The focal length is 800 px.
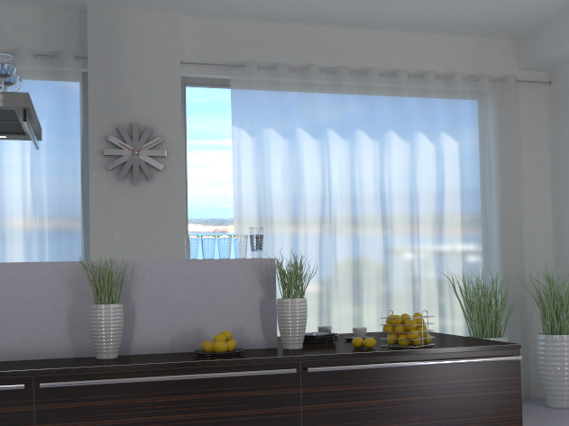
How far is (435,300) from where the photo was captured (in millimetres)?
7266

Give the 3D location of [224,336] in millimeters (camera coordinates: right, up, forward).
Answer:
(-272, -568, 3679)

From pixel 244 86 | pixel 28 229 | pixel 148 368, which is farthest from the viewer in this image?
pixel 244 86

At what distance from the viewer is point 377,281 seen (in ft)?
23.6

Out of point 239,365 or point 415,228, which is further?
point 415,228

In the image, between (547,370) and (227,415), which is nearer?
(227,415)

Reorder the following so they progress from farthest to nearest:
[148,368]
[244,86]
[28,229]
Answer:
[244,86] → [28,229] → [148,368]

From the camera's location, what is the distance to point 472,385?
3.67 m

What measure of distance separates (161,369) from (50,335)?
68 cm

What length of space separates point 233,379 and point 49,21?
176 inches

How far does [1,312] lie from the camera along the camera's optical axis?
3.70 metres

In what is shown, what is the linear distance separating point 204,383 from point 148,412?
0.26 metres

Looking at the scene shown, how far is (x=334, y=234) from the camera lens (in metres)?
7.18

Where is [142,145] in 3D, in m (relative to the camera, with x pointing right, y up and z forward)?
(-1.17, 0.55, 6.71)

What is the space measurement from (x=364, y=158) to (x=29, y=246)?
2967mm

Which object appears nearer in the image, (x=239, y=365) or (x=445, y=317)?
(x=239, y=365)

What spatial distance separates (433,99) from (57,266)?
4.59 metres

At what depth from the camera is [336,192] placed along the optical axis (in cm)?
720

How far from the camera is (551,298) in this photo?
23.2 feet

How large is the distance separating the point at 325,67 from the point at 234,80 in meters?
0.86

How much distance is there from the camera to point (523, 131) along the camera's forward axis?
7746 millimetres

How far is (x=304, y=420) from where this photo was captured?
3482 millimetres

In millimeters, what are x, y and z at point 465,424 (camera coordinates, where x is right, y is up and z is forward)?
(845, -988, 3648)
